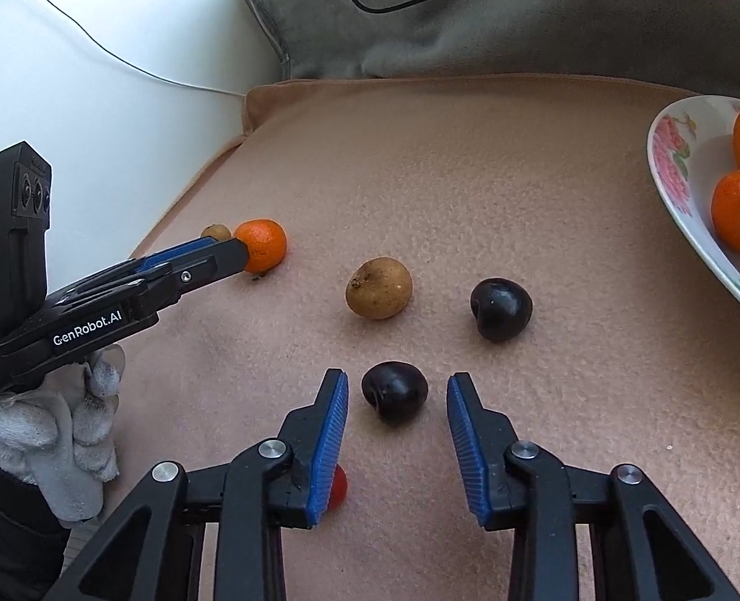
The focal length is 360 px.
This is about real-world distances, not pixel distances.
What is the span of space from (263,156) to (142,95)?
0.550 feet

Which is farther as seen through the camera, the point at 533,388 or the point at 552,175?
the point at 552,175

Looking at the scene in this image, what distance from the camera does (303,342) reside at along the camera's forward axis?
7.01 inches

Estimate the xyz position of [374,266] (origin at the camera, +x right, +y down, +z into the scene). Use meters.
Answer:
(0.002, -0.015, 0.154)

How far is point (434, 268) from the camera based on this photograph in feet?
0.559

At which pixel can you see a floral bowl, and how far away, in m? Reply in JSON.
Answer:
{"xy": [677, 167], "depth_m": 0.114}

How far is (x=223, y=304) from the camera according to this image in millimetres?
224

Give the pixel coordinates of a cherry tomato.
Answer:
(337, 486)

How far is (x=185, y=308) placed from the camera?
24.1cm

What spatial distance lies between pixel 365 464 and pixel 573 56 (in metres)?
0.277

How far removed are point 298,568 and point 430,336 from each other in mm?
112

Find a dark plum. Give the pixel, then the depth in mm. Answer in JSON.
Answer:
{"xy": [394, 390], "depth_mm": 124}

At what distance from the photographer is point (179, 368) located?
0.207 metres

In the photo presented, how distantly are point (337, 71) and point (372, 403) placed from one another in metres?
0.365

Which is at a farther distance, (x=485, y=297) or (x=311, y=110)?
(x=311, y=110)

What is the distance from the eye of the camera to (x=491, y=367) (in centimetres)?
13.1

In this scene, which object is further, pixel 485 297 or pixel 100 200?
pixel 100 200

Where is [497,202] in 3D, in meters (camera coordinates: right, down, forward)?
(0.067, -0.052, 0.176)

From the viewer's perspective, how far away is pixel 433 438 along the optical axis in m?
0.124

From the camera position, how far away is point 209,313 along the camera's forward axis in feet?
0.740
